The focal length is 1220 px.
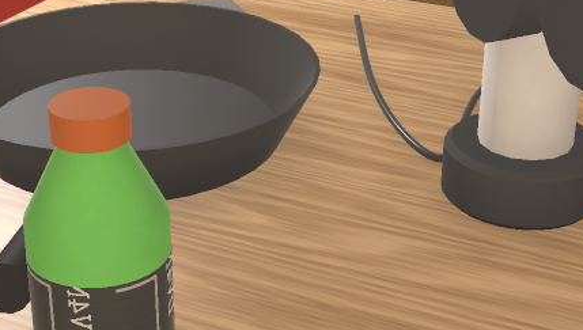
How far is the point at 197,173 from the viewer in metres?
0.679

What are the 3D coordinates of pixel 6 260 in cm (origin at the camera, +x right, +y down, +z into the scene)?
(-11.5, 3.9, 48.9)

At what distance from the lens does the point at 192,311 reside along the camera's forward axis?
59.1 centimetres

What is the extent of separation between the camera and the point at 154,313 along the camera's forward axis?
1.510ft

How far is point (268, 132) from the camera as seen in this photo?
0.693 meters

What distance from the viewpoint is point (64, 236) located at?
0.436 meters

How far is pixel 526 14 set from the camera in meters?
0.608

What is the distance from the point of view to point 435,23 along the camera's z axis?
94.8 centimetres

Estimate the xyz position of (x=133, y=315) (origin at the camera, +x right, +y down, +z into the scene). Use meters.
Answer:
(-0.059, 0.056, 0.453)

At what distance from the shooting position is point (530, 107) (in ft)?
2.128

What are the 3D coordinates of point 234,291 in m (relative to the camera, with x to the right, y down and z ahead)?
(-0.028, 0.063, 0.607)

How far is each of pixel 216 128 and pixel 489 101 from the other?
186 millimetres

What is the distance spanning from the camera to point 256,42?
0.824 m
